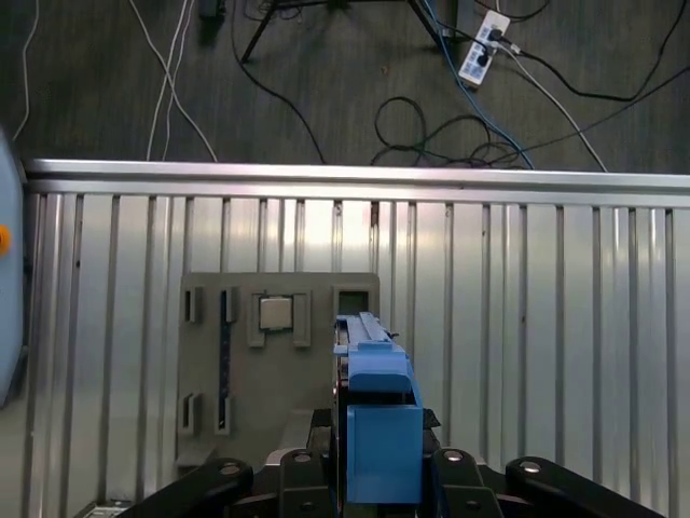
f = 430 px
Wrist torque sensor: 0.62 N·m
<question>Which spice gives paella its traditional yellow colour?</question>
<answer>Saffron</answer>
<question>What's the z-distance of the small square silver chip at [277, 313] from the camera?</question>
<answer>0.43 meters, roughly.</answer>
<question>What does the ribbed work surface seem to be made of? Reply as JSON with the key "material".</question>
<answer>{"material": "metal"}</answer>
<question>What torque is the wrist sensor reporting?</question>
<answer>0.62 N·m</answer>
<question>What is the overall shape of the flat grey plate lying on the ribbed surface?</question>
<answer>Roughly rectangular</answer>
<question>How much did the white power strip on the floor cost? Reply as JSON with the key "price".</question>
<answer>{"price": "can't tell from the photo"}</answer>
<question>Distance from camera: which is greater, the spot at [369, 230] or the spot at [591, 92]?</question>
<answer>The spot at [591, 92] is farther.</answer>
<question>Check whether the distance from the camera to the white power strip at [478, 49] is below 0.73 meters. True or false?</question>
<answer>false</answer>
